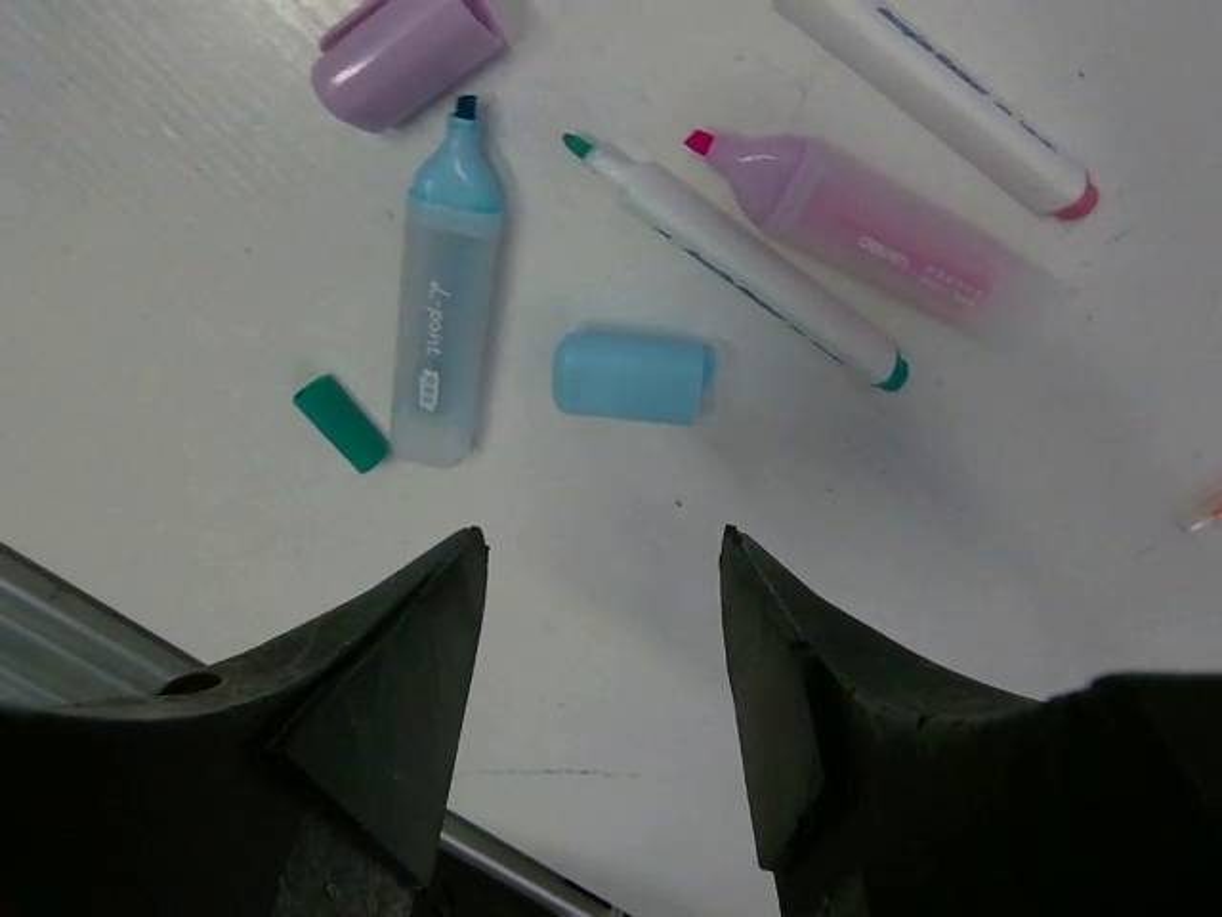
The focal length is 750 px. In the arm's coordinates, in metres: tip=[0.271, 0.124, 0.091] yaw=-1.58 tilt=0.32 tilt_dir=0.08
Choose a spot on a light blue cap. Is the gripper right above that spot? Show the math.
Light blue cap: pixel (632, 375)
Going straight down, the gripper lands at: (615, 394)
Error right in the picture ≈ 0.005 m
Error up in the picture ≈ 0.006 m
Picture right, in the arm's axes = (cos(yaw), sin(yaw)) = (cos(-1.58), sin(-1.58)) = (-0.009, -1.000)
Picture up, in the arm's axes = (-sin(yaw), cos(yaw)) = (1.000, -0.009)
Move = error right × picture right + error up × picture up = 0.005 × (-0.009, -1.000) + 0.006 × (1.000, -0.009) = (0.006, -0.005) m
Goal = tip + move = (0.271, 0.124) + (0.006, -0.005) = (0.277, 0.119) m
Distance to move = √(0.006² + (-0.005)²) = 0.008 m
Lined up (within 0.02 m)? 0.008 < 0.02, so yes
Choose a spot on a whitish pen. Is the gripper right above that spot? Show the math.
Whitish pen: pixel (936, 96)
Going straight down, the gripper lands at: (615, 394)
Error right in the picture ≈ 0.075 m
Error up in the picture ≈ 0.074 m
Picture right, in the arm's axes = (cos(yaw), sin(yaw)) = (cos(-1.58), sin(-1.58)) = (-0.009, -1.000)
Picture up, in the arm's axes = (-sin(yaw), cos(yaw)) = (1.000, -0.009)
Move = error right × picture right + error up × picture up = 0.075 × (-0.009, -1.000) + 0.074 × (1.000, -0.009) = (0.073, -0.076) m
Goal = tip + move = (0.271, 0.124) + (0.073, -0.076) = (0.344, 0.048) m
Distance to move = √(0.073² + (-0.076)²) = 0.105 m
Lined up (within 0.02 m)? 0.105 ≥ 0.02, so no
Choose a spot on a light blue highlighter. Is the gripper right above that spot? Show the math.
Light blue highlighter: pixel (443, 306)
Going straight down, the gripper lands at: (615, 394)
Error right in the picture ≈ -0.044 m
Error up in the picture ≈ 0.024 m
Picture right, in the arm's axes = (cos(yaw), sin(yaw)) = (cos(-1.58), sin(-1.58)) = (-0.009, -1.000)
Picture up, in the arm's axes = (-sin(yaw), cos(yaw)) = (1.000, -0.009)
Move = error right × picture right + error up × picture up = -0.044 × (-0.009, -1.000) + 0.024 × (1.000, -0.009) = (0.024, 0.044) m
Goal = tip + move = (0.271, 0.124) + (0.024, 0.044) = (0.295, 0.168) m
Distance to move = √(0.024² + 0.044²) = 0.050 m
Lined up (within 0.02 m)? 0.050 ≥ 0.02, so no
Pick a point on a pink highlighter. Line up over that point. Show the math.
Pink highlighter: pixel (898, 239)
Going straight down, the gripper lands at: (615, 394)
Error right in the picture ≈ 0.071 m
Error up in the picture ≈ 0.043 m
Picture right, in the arm's axes = (cos(yaw), sin(yaw)) = (cos(-1.58), sin(-1.58)) = (-0.009, -1.000)
Picture up, in the arm's axes = (-sin(yaw), cos(yaw)) = (1.000, -0.009)
Move = error right × picture right + error up × picture up = 0.071 × (-0.009, -1.000) + 0.043 × (1.000, -0.009) = (0.042, -0.071) m
Goal = tip + move = (0.271, 0.124) + (0.042, -0.071) = (0.313, 0.053) m
Distance to move = √(0.042² + (-0.071)²) = 0.082 m
Lined up to begin with (within 0.02 m)? 0.082 ≥ 0.02, so no
